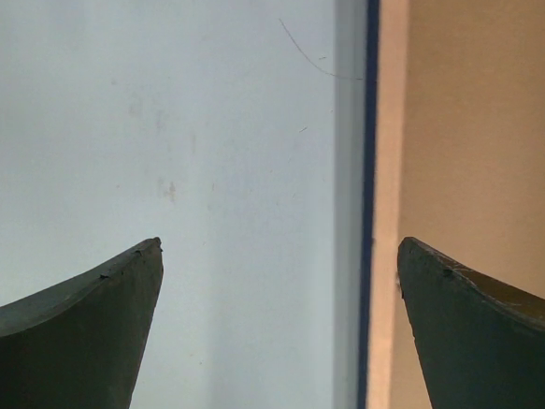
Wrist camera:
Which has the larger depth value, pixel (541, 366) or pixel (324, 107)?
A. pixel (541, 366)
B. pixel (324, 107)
B. pixel (324, 107)
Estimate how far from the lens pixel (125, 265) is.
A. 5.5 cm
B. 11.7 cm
B. 11.7 cm
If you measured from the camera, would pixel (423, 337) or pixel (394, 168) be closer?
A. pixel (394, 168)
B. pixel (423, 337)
B. pixel (423, 337)
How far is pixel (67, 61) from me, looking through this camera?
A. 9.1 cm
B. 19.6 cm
B. 19.6 cm
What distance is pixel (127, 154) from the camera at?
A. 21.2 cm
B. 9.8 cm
A. 21.2 cm
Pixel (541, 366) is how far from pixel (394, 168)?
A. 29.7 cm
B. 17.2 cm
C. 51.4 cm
B. 17.2 cm
